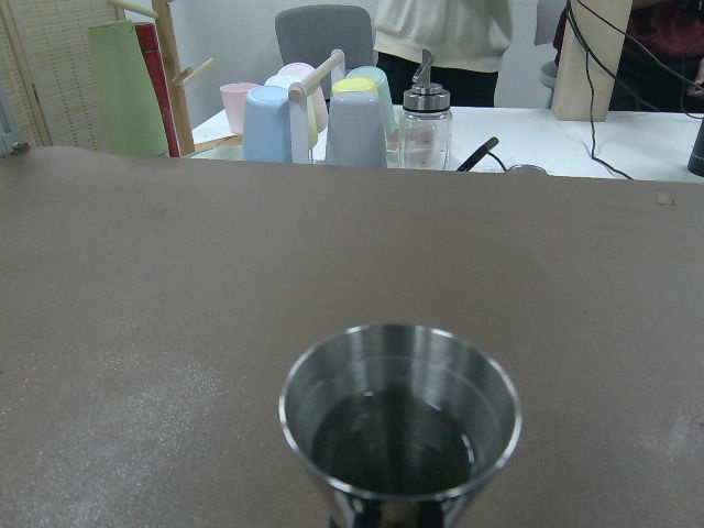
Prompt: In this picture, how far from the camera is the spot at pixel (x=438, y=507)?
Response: Its depth is about 0.095 metres.

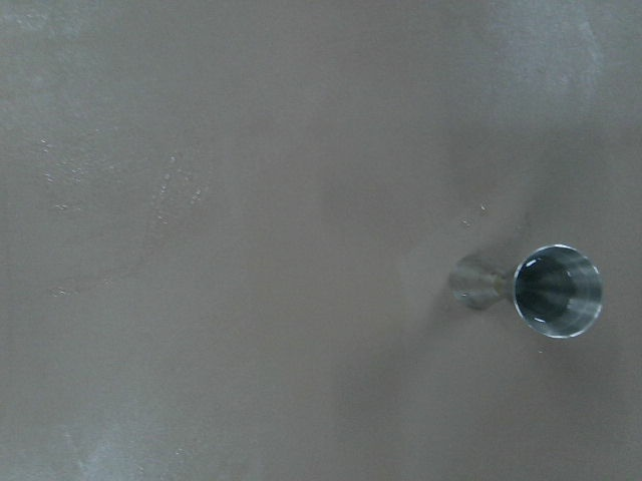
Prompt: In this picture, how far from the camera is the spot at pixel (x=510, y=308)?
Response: Its depth is about 0.350 metres.

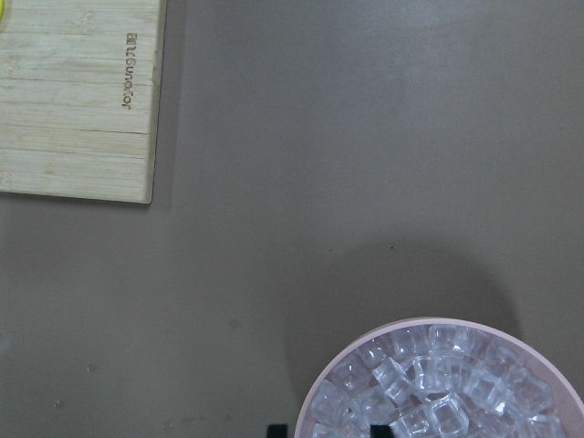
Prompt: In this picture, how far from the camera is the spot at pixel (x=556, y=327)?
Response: Its depth is about 0.362 metres.

